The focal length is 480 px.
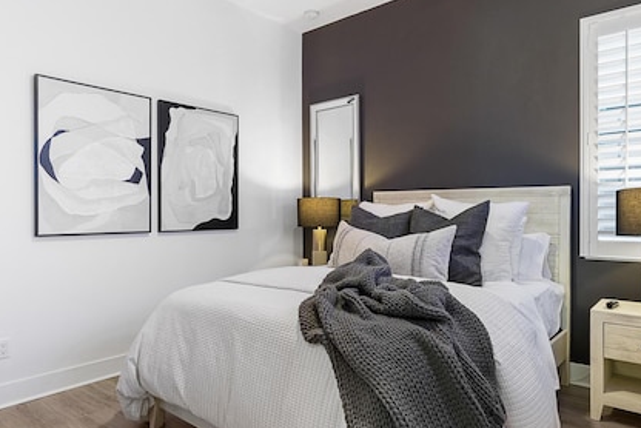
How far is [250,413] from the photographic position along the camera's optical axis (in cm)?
178

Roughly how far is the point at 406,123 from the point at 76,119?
2.37 m

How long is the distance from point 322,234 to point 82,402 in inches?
82.1

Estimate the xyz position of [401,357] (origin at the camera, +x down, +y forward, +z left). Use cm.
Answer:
(45, 149, -25)

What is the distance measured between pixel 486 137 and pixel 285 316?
2240 millimetres

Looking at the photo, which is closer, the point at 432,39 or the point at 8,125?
the point at 8,125

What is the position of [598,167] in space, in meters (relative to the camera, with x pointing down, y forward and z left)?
(-0.28, 2.85, -1.68)

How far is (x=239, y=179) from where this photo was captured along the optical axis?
403 centimetres

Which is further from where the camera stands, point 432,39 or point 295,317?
point 432,39

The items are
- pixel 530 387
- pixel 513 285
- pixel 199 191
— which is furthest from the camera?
pixel 199 191

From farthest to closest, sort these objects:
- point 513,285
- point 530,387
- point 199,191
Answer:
point 199,191 > point 513,285 > point 530,387

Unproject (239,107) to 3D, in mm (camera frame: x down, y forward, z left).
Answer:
(-902, 4026, 679)

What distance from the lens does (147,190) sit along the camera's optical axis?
337cm

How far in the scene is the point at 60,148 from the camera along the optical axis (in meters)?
2.93

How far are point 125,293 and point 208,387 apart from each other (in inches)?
63.5

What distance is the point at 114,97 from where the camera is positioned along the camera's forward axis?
3.18 metres

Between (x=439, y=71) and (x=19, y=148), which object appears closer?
(x=19, y=148)

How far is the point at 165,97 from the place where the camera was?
3.50 metres

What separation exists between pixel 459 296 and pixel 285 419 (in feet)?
2.90

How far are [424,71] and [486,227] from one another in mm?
1539

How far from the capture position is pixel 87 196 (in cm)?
305

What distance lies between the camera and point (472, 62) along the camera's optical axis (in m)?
3.44

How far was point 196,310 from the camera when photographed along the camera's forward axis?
214 centimetres
